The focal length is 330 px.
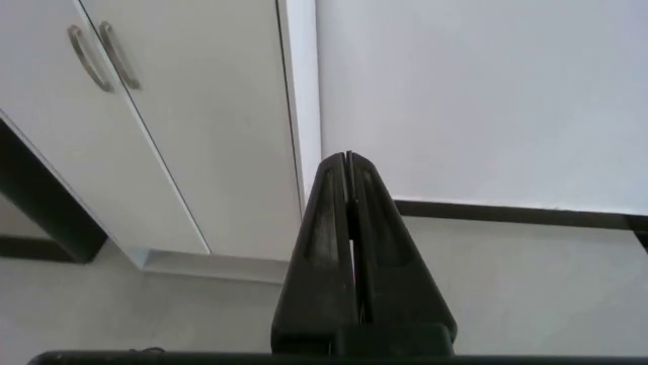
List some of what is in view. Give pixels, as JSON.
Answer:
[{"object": "handles", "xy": [119, 63]}]

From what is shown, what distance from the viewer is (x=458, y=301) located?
0.82 m
